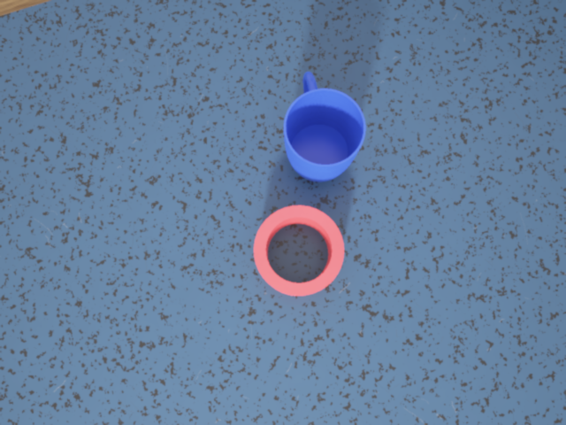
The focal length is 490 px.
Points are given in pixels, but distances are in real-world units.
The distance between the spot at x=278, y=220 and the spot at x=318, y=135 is 0.137 m.
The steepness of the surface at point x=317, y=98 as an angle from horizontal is 89°.
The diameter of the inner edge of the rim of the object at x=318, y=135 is 0.086 m.
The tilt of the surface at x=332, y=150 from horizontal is 0°.
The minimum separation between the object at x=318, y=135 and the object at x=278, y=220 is 0.037 m.
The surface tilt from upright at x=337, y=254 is 90°.
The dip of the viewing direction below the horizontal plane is 80°.
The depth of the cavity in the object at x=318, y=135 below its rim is 0.093 m.
